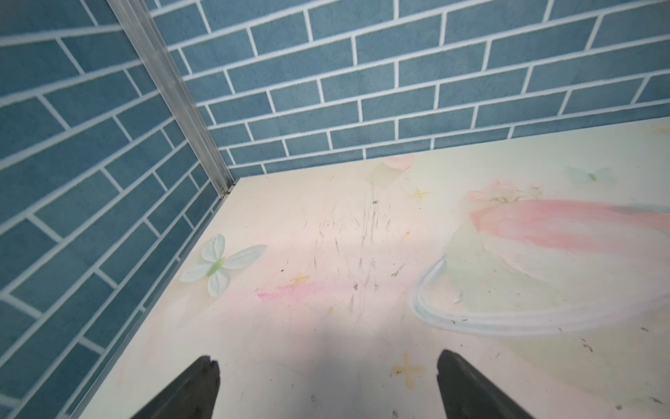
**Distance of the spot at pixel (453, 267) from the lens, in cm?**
It's roughly 23.2cm from the lens.

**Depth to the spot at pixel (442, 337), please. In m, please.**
Depth: 0.189m.

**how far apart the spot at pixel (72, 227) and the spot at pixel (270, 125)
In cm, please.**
That's roughly 30.9cm.

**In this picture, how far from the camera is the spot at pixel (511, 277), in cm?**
21.2cm, roughly.

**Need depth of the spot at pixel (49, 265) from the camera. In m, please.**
Around 0.247m.

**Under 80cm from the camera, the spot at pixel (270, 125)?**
yes

